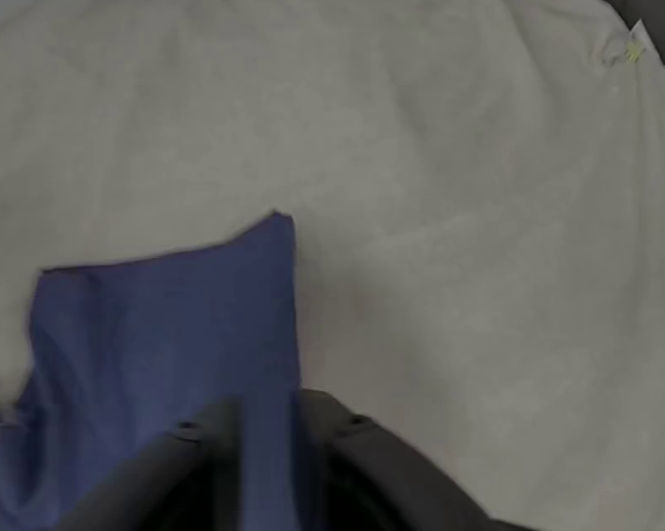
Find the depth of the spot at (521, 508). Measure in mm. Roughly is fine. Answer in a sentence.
In this image, the depth of the spot at (521, 508) is roughly 195 millimetres.
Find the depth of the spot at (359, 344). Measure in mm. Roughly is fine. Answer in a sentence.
Looking through the camera, the spot at (359, 344) is about 242 millimetres away.
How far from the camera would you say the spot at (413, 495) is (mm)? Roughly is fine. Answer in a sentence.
The spot at (413, 495) appears at a camera distance of 71 millimetres.
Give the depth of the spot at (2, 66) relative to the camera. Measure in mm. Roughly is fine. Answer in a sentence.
The spot at (2, 66) appears at a camera distance of 421 millimetres.
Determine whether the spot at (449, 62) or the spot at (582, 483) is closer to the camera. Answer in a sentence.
From the camera's viewpoint, the closer of the spot at (449, 62) and the spot at (582, 483) is the spot at (582, 483).
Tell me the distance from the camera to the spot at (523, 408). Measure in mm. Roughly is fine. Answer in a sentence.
The spot at (523, 408) has a depth from the camera of 222 millimetres.
